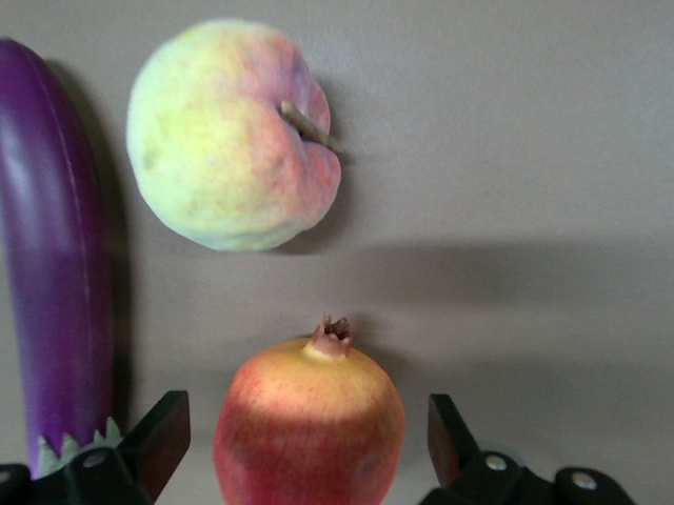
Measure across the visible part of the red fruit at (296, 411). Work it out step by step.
Physical span ≈ 7.0 cm
Edges: (221, 411), (402, 411)
Span in pixels = 402 − 221 = 181 px
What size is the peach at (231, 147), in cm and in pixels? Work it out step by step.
Physical span ≈ 7.5 cm
Edges: (207, 21), (251, 249)
Span in pixels = √((251 − 207)² + (249 − 21)²) = 232 px
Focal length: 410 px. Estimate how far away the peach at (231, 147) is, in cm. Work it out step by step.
Distance from the camera = focal length × physical span ÷ span in pixels = 410 × 7.5 ÷ 232 = 13.3 cm
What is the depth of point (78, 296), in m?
0.179
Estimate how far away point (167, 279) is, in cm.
20.7
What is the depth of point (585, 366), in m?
0.190
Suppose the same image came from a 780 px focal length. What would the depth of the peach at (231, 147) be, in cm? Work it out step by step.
Distance from the camera = focal length × physical span ÷ span in pixels = 780 × 7.5 ÷ 232 = 25.2 cm
